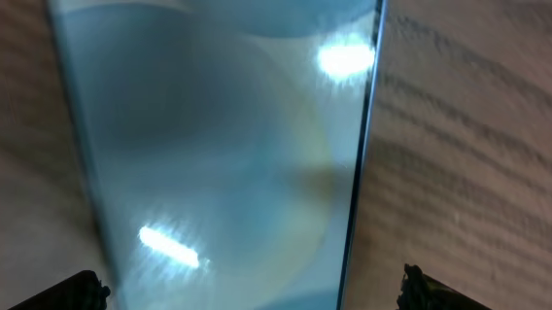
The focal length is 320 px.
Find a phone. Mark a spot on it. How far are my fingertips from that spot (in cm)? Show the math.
Where the fingertips would meet: at (251, 287), depth ≈ 9.5 cm
Phone: at (220, 86), depth ≈ 8.7 cm
Ahead = object depth - fingertip depth = 8.7 - 9.5 = -0.8 cm
Right of the fingertips ≈ -0.8 cm
Down from the fingertips ≈ -5.8 cm
Total distance = √(ahead² + right² + down²) = √((-0.8)² + (-0.8)² + (-5.8)²) = 5.9 cm
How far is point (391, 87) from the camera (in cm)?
9.2
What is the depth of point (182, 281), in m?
0.110
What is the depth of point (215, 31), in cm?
8.1
